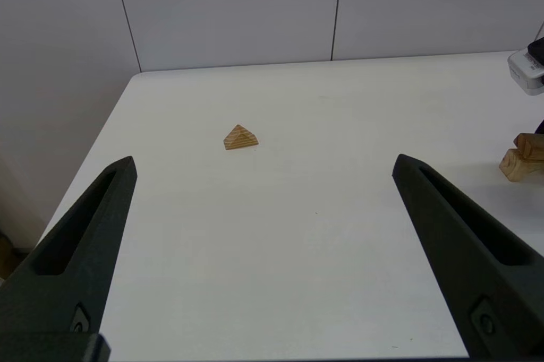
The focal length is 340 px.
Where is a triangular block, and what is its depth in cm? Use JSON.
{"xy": [241, 137], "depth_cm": 49.4}
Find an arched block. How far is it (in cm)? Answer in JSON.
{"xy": [526, 165], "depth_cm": 39.2}
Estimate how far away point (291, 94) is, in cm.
60.9
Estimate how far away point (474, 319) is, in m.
0.08
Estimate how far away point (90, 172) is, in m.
0.47
